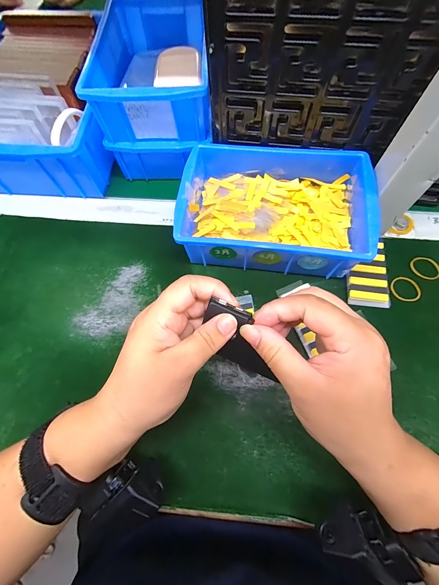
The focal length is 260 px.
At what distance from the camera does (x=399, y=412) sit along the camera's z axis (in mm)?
252

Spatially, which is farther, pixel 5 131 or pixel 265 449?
pixel 5 131

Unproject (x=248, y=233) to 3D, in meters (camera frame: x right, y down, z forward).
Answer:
(0.033, -0.066, 0.295)

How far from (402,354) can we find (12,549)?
1.156 feet

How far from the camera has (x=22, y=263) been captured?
1.063 ft

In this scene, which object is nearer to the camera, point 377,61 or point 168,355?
point 168,355

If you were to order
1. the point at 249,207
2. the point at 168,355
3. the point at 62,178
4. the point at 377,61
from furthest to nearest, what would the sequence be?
the point at 62,178 > the point at 249,207 > the point at 377,61 > the point at 168,355

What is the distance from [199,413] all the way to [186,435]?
0.073 ft

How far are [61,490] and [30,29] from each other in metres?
0.593

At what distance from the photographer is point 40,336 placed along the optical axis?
28.8 cm

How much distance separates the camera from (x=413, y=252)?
0.313 meters

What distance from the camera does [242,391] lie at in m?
0.261

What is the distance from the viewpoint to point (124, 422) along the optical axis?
0.160 metres

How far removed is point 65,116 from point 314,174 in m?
0.304

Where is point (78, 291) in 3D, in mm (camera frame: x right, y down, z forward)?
(-166, -2, 309)

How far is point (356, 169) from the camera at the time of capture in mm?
298

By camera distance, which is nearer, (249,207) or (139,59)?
(249,207)

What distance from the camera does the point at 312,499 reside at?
0.223m

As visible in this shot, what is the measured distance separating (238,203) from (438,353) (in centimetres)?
26.5

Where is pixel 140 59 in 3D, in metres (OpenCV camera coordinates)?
(-0.110, -0.326, 0.366)

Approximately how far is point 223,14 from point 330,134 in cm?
14.4

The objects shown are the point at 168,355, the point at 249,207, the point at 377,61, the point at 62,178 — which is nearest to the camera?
the point at 168,355

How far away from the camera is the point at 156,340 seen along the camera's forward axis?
0.547 ft
